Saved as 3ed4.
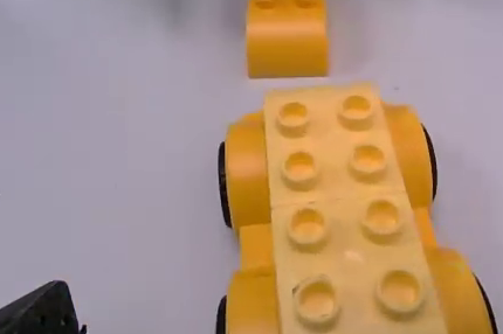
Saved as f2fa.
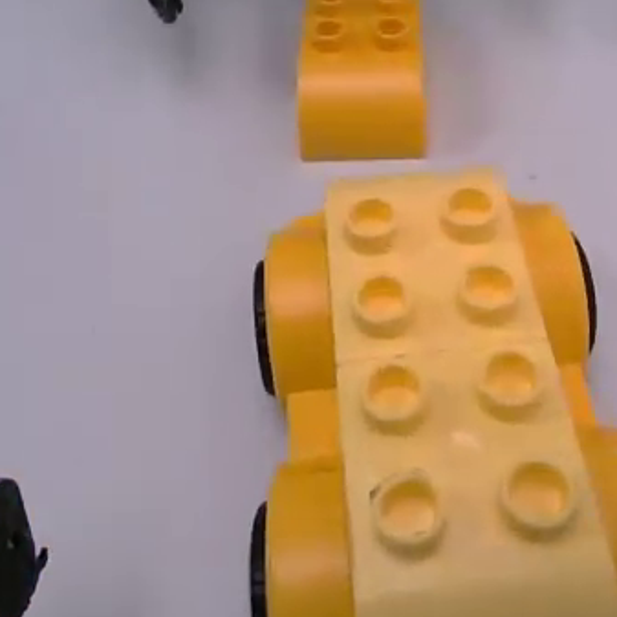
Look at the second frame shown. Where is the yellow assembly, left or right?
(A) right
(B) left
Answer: (A) right
